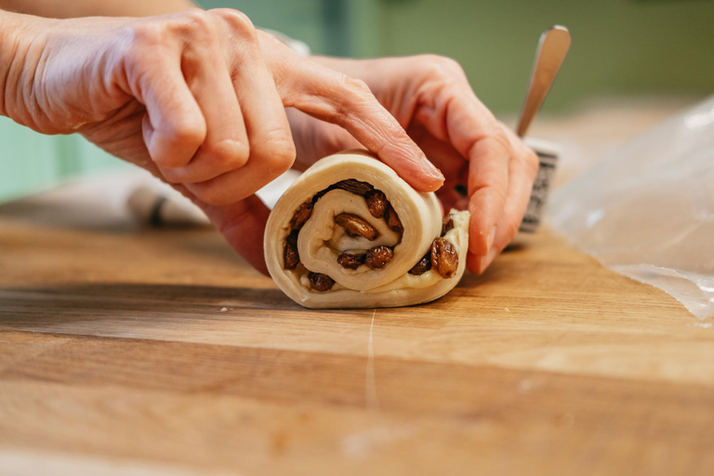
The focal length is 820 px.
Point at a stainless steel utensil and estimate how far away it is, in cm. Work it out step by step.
Location: (544, 72)
Opposite edges: (520, 136), (561, 26)
Apparent span = sqrt((561 - 520)**2 + (136 - 26)**2) = 117 px
True span ~ 4.8 cm
Distance = focal length * true span / apparent span = 820 * 4.8 / 117 = 33.6 cm
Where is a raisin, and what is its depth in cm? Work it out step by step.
Location: (356, 226)
Opposite edges: (335, 217), (378, 235)
Apparent span = sqrt((378 - 335)**2 + (235 - 217)**2) = 47 px
True span ~ 1.6 cm
Distance = focal length * true span / apparent span = 820 * 1.6 / 47 = 27.9 cm
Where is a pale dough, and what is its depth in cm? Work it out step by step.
Location: (337, 242)
Opposite edges: (266, 227), (465, 253)
Apparent span = sqrt((465 - 266)**2 + (253 - 227)**2) = 201 px
True span ~ 6.8 cm
Distance = focal length * true span / apparent span = 820 * 6.8 / 201 = 27.7 cm
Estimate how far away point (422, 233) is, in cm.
27.2
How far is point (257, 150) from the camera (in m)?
0.256
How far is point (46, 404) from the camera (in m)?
0.224
